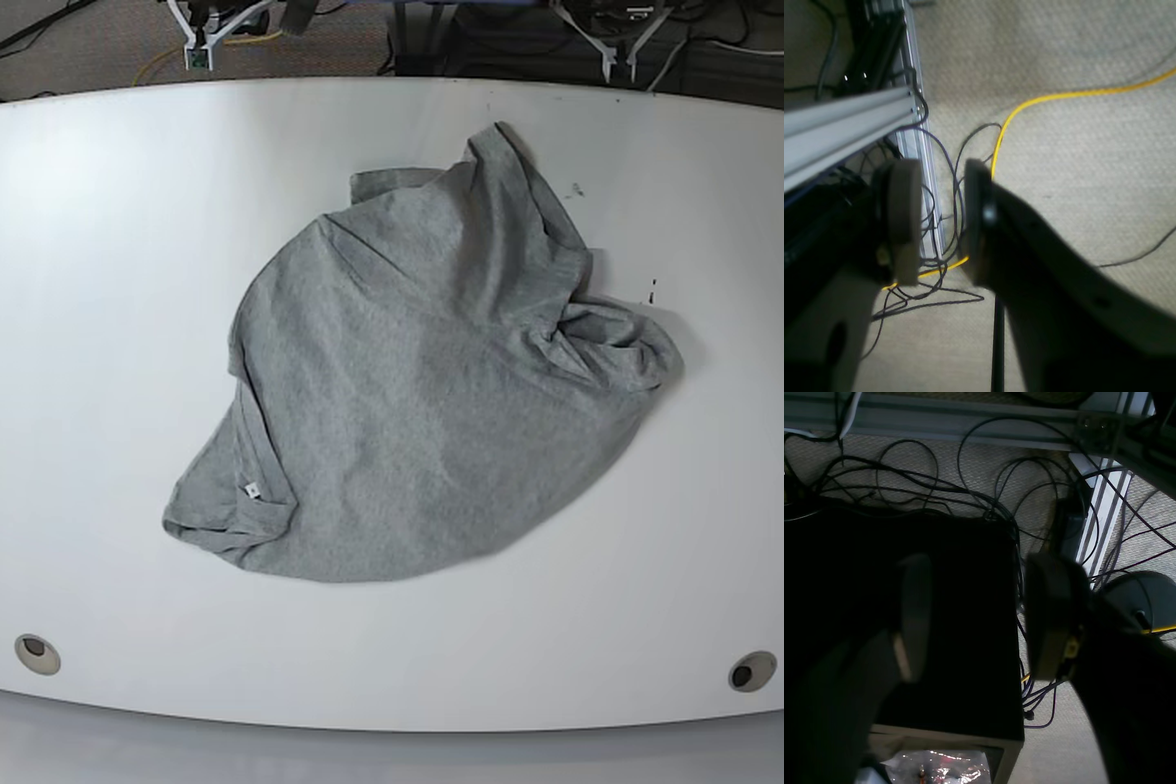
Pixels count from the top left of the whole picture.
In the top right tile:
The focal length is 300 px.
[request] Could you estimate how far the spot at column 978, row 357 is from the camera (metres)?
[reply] Looks like 0.945 metres.
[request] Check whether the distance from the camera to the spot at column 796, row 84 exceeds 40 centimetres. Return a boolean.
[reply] true
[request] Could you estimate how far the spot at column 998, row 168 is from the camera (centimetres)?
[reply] It's roughly 67.4 centimetres from the lens.
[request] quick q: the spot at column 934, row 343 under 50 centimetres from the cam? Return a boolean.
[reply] false
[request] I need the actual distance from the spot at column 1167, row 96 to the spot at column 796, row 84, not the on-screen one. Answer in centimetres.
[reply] That's roughly 76.5 centimetres.
